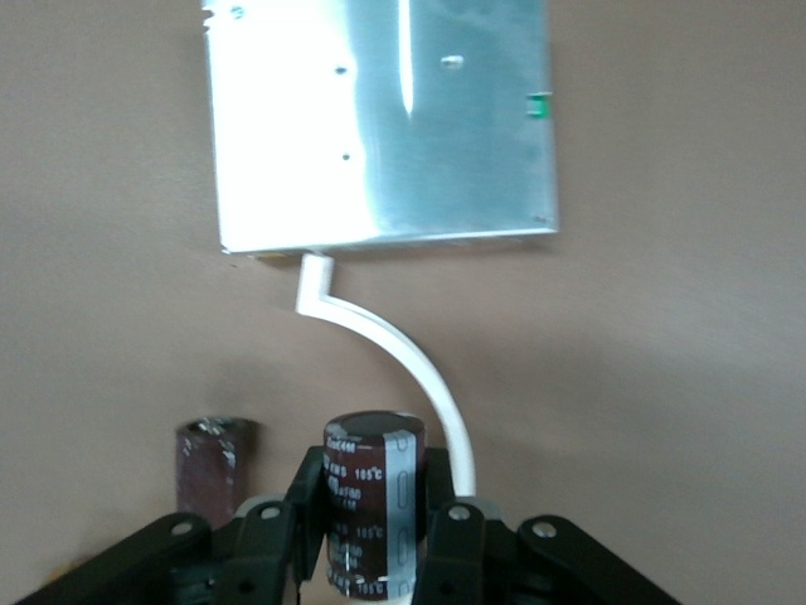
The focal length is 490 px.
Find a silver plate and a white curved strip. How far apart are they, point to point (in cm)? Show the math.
Silver plate: pixel (382, 119), depth ≈ 18.8 cm
White curved strip: pixel (399, 354), depth ≈ 20.6 cm
Offset in the image plane ≈ 9.3 cm
Depth offset = 20.6 − 18.8 = 1.8 cm
Distance = √(offset in the image plane² + depth offset²) = √(9.3² + 1.8²) = 9.5 cm
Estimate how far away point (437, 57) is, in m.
0.187
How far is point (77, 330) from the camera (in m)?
0.228
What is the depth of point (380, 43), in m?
0.186
